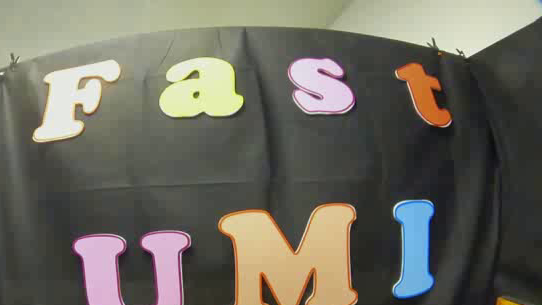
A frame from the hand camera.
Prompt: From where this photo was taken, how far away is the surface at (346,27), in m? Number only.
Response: 1.599

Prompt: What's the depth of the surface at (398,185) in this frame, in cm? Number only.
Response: 87.1

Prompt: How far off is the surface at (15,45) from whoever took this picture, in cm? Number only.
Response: 127.0

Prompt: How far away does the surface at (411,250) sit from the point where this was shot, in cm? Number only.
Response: 80.4

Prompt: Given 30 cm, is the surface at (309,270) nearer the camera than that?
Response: no

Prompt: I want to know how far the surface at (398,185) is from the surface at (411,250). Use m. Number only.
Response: 0.203

